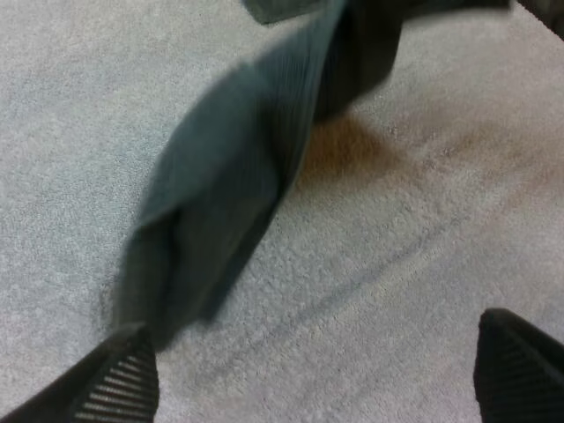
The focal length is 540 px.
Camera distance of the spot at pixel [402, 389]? 37.0 centimetres or so.
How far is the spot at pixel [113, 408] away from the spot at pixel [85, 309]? About 29.1 centimetres apart.
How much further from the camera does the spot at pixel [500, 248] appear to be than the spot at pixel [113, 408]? Depth difference is 36.8 centimetres.
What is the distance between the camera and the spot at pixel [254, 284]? Close to 38.4 centimetres.
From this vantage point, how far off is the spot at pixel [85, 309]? It's about 35.0 centimetres away.
